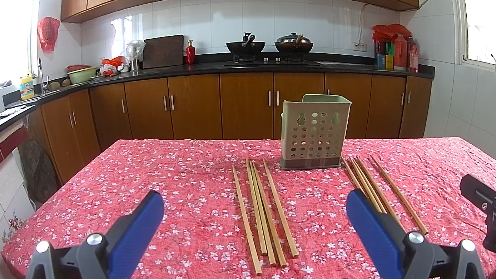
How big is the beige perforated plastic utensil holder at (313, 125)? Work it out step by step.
True size ≈ 14.8 cm
Opposite edges: (314, 168), (316, 94)
Size in the image = √((316 − 314)² + (168 − 94)²) = 74 px
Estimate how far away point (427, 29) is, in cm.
140.5
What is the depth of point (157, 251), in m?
0.222
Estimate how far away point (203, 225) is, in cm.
27.6
